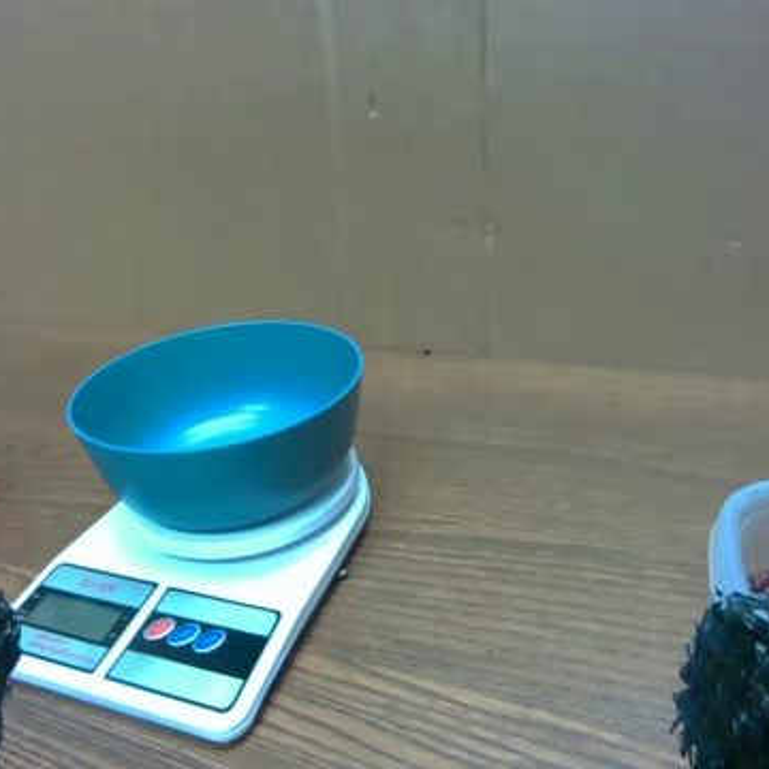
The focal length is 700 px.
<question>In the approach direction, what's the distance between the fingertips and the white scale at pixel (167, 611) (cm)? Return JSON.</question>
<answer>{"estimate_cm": 19.5}</answer>
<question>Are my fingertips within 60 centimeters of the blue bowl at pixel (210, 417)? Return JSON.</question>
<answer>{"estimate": true}</answer>
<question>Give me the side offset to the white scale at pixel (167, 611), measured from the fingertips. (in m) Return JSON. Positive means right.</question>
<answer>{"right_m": -0.097}</answer>
